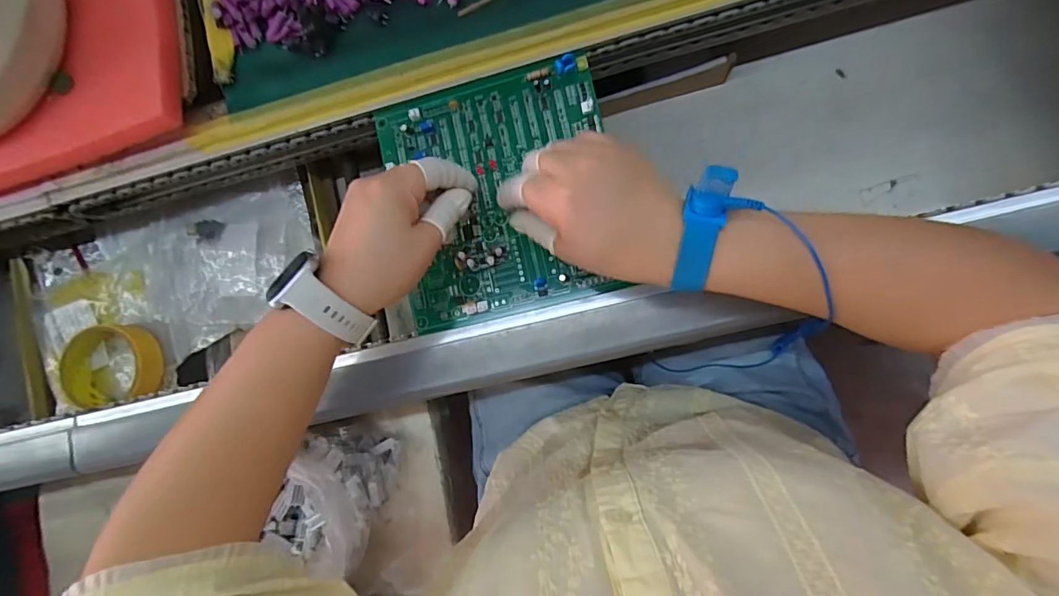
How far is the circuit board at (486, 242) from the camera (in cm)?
38.3
